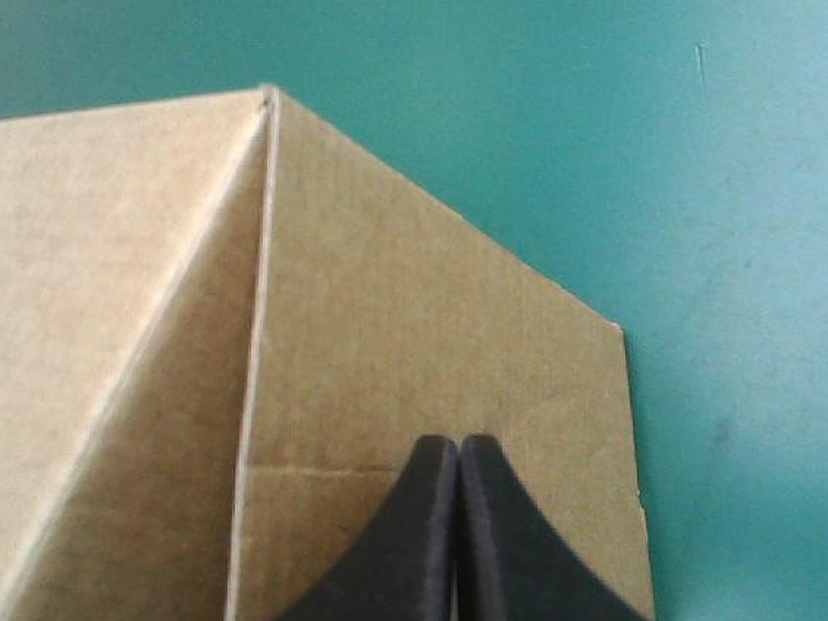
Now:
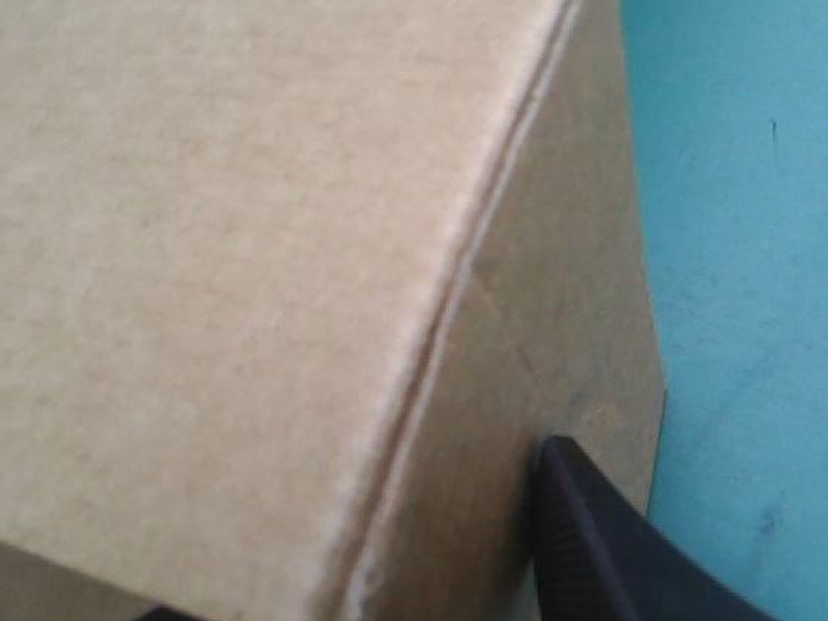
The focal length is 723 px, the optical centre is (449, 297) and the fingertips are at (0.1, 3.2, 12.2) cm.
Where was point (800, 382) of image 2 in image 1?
[742, 298]
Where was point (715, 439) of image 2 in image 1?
[670, 364]
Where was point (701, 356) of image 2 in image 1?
[652, 288]
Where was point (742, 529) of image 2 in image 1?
[699, 441]
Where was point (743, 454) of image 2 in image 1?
[696, 374]
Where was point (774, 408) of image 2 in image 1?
[719, 327]
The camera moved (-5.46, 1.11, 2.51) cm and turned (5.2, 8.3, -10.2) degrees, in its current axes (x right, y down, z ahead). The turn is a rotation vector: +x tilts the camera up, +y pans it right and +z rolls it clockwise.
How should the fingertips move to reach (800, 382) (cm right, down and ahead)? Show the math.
In image 1: (742, 298)
Lens distortion: small
Without the rotation = (742, 298) rotated by (-5.2, -8.3, 10.2) degrees = (618, 403)
Parallax in x = 618 − 800 = -182 px
Pixels from centre = 618 − 449 = 169 px
Depth = (focal length × move right − pixels from centre × move ahead) / parallax = (723 × (-5.46) − 169 × 2.51) / (-182) = (-3947.58 − 424.19) / (-182) = -4371.77 / (-182) = 24.0 cm
Right of the camera ≈ 11.5 cm
Down from the camera ≈ 2.8 cm
From the fingertips = (right, down, depth) − fingertips = (11.5, 2.8, 24.0) − (0.1, 3.2, 12.2) = (11.4, -0.4, 11.8) cm
Would closing now pinch that exact spot? no
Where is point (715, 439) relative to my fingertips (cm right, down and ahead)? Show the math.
In image 1: (670, 364)
Lens distortion: small
Without the rotation = (670, 364) rotated by (-5.2, -8.3, 10.2) degrees = (542, 456)
Parallax in x = 542 − 715 = -173 px
Pixels from centre = 542 − 449 = 93 px
Depth = (focal length × move right − pixels from centre × move ahead) / parallax = (723 × (-5.46) − 93 × 2.51) / (-173) = (-3947.58 − 233.43) / (-173) = -4181.01 / (-173) = 24.2 cm
Right of the camera = (x − centre x) × depth / focal length = (715 − 449) × 24.2 / 723 = 8.9 cm
Down from the camera = (y − centre y) × depth / focal length = (439 − 297) × 24.2 / 723 = 4.8 cm
From the fingertips = (right, down, depth) − fingertips = (8.9, 4.8, 24.2) − (0.1, 3.2, 12.2) = (8.8, 1.6, 12.0) cm
Would closing now pinch that exact spot? no
